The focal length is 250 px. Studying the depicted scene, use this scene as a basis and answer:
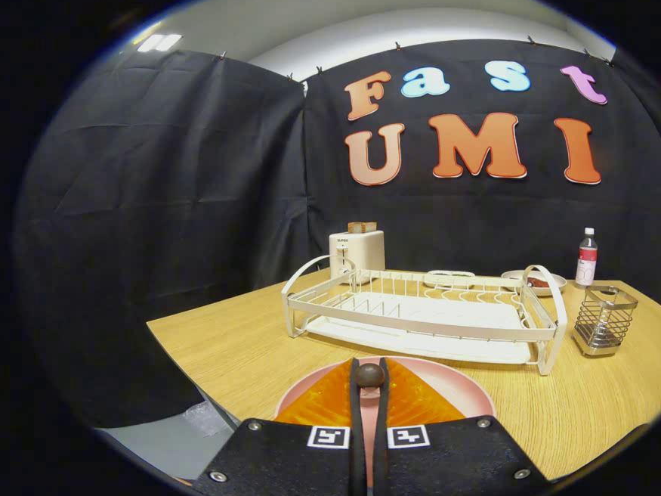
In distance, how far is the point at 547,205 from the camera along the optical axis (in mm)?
589

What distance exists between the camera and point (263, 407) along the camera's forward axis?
20.9 centimetres

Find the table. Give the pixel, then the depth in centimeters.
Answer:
(239,340), 37.8 centimeters

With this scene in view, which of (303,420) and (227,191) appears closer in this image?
(303,420)

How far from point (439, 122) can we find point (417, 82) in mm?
287

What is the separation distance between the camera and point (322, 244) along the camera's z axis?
116.8 centimetres

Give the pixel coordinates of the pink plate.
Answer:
[462,392]

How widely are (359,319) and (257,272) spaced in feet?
2.65

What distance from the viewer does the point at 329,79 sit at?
1090 millimetres

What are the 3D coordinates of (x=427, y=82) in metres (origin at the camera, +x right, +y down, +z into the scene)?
(0.380, -0.841, 0.787)

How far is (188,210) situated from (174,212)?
0.06 meters

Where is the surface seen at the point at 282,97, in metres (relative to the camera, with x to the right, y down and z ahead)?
(-0.283, -0.891, 1.053)

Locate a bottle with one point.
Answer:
(586,258)

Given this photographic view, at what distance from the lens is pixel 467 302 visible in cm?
45.3

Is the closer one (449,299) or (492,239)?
(449,299)

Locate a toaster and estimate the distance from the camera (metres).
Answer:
(356,251), 0.665 metres

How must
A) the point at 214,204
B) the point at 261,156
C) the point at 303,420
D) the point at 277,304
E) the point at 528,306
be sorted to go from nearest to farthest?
the point at 303,420 → the point at 528,306 → the point at 277,304 → the point at 214,204 → the point at 261,156

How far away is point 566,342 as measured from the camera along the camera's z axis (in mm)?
218

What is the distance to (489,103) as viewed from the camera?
648 mm

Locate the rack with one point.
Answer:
(420, 314)

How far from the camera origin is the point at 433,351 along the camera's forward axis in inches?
11.03

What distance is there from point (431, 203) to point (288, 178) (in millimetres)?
663
